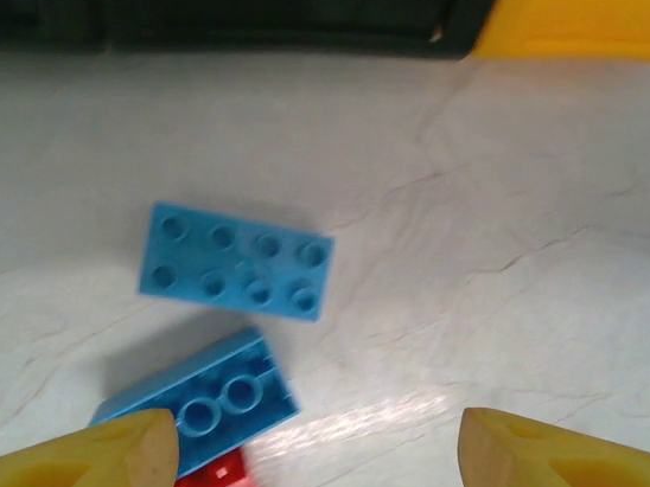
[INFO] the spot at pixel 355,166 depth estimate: 19 cm.
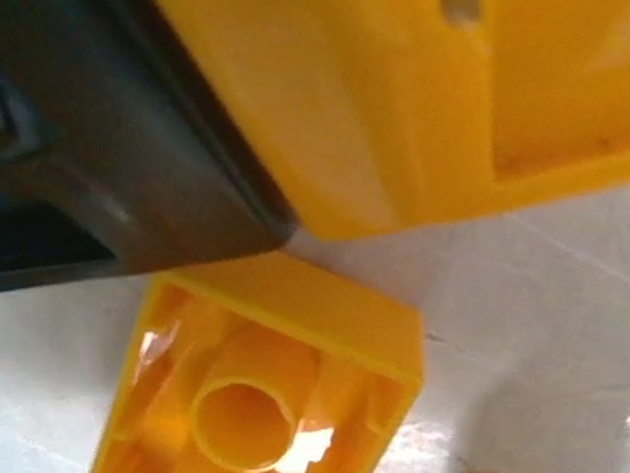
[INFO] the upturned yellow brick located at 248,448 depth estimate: 8 cm.
